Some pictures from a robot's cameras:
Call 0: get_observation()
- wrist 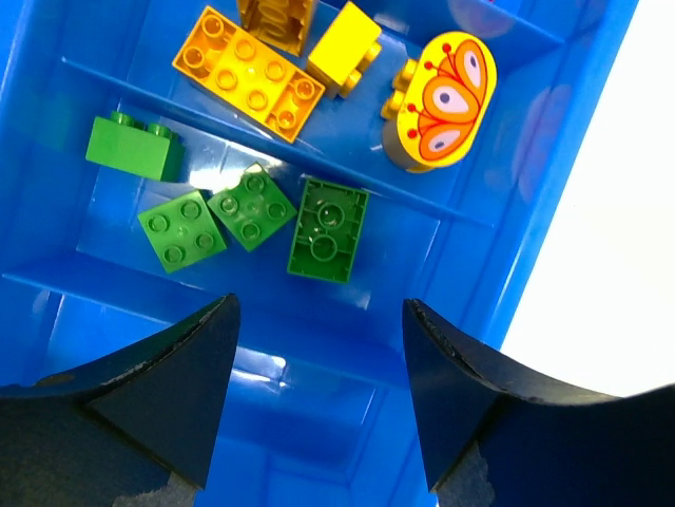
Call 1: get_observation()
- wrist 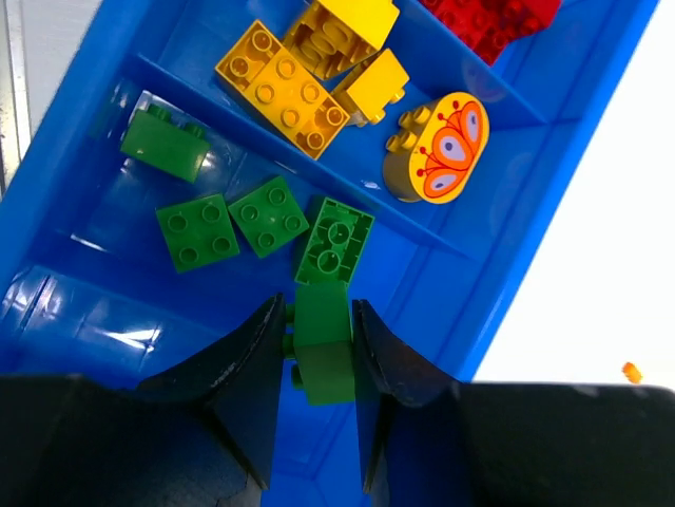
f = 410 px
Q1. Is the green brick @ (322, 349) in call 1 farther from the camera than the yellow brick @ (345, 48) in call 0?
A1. No.

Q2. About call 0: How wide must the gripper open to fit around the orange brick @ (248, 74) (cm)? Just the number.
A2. 3.2

